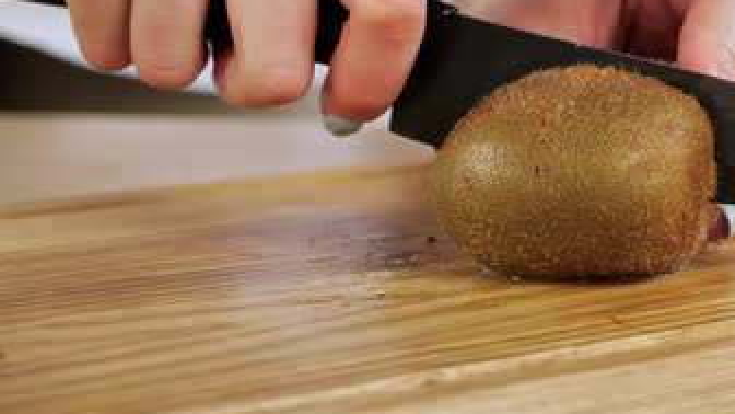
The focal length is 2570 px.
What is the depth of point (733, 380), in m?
0.517
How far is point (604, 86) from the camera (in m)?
0.570
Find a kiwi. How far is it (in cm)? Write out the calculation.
Location: (580, 176)
Endpoints: (432, 182), (716, 169)
Span in pixels = √((716 − 432)² + (182 − 169)²) = 284 px
Physical span ≈ 6.2 cm
Depth = focal length × physical span / span in pixels = 2570 × 6.2 / 284 = 56.1 cm
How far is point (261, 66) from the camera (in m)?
0.581
